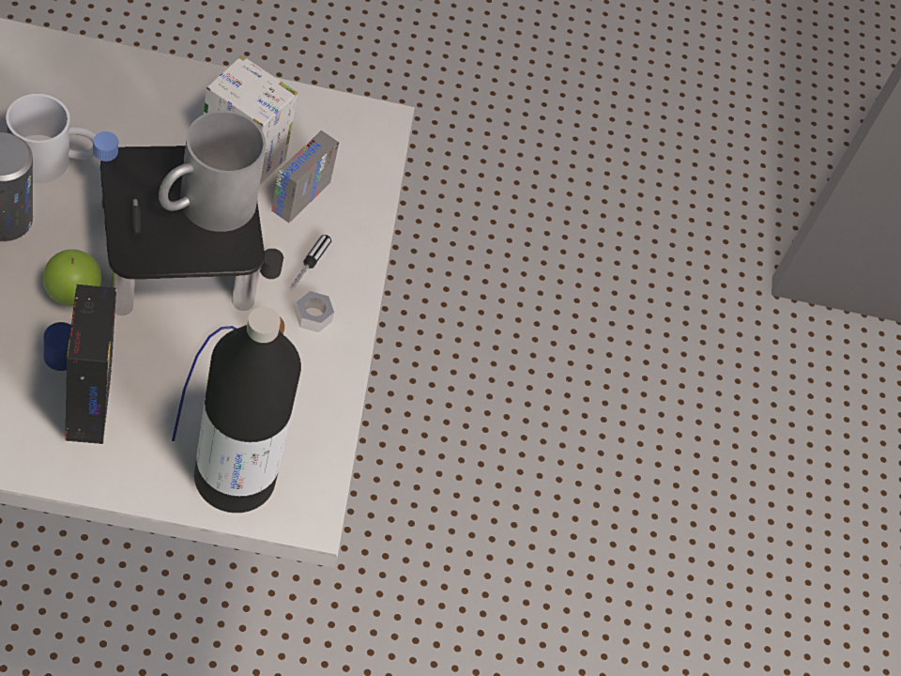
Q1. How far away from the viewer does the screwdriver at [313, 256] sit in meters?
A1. 2.14 metres

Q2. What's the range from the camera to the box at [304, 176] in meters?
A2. 2.12 metres

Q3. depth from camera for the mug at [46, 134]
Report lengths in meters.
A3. 2.17 metres

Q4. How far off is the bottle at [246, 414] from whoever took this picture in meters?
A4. 1.79 metres

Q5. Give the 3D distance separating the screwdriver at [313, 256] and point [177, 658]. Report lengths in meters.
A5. 0.97 metres

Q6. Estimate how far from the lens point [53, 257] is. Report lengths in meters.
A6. 2.03 metres

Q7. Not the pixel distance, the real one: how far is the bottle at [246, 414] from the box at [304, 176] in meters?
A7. 0.42 metres

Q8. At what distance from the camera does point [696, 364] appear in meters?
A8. 3.35 metres

